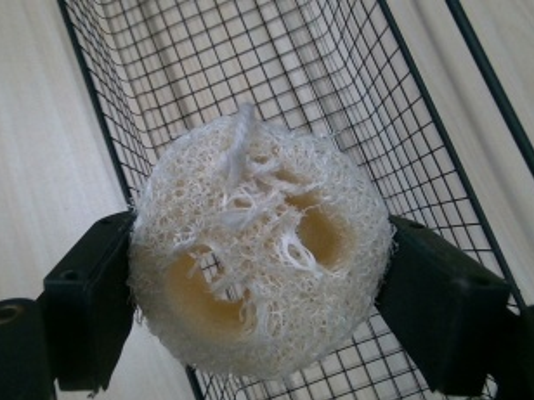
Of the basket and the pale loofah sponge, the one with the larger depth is the basket.
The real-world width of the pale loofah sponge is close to 5.2 centimeters.
